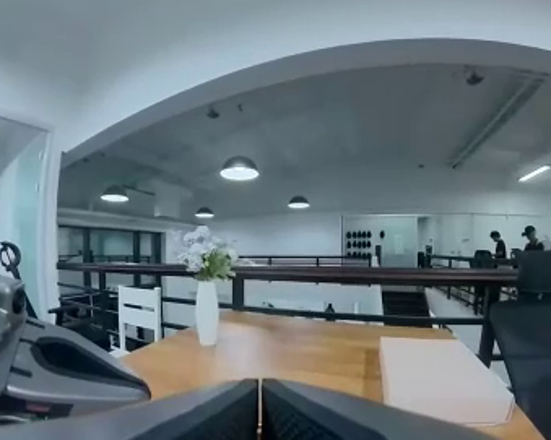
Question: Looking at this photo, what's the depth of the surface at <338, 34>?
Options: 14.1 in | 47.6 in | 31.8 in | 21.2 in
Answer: 47.6 in

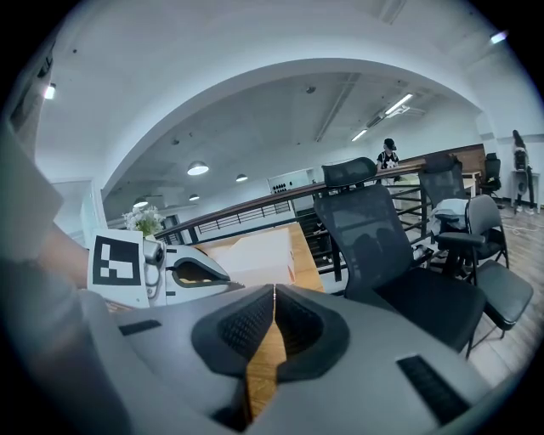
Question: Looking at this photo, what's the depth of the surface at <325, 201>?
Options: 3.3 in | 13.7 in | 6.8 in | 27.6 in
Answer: 27.6 in

